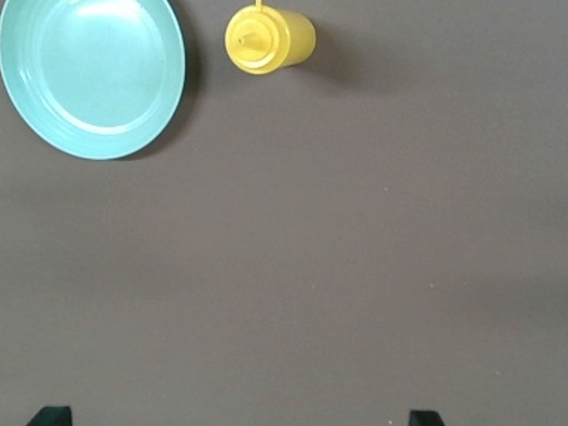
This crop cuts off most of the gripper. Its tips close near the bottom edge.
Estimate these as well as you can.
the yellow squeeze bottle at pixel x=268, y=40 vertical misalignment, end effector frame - up by 6 inches
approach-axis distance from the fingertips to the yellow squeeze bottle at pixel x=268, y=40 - 10 inches
